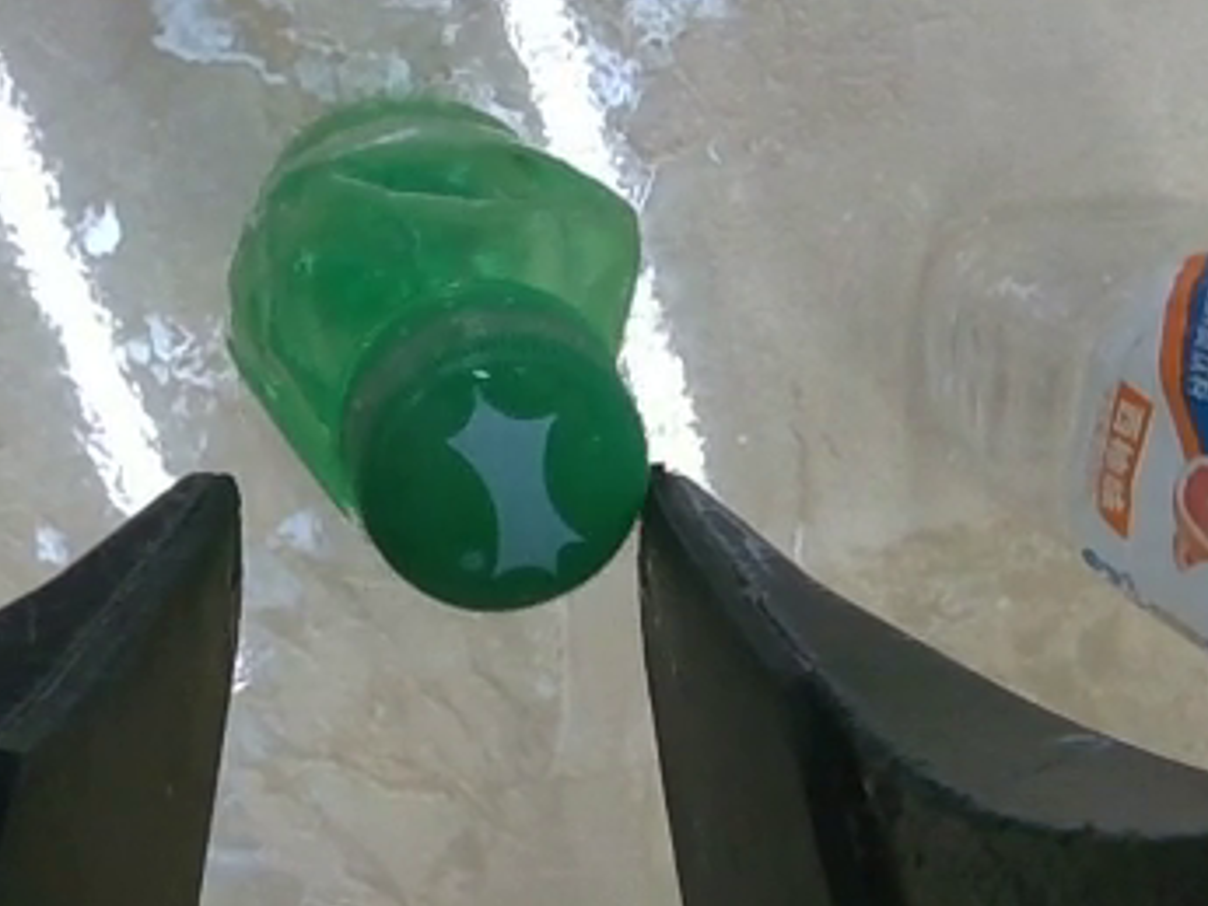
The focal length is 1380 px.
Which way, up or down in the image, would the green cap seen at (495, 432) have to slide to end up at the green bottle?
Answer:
Up
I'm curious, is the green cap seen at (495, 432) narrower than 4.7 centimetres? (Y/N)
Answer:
Y
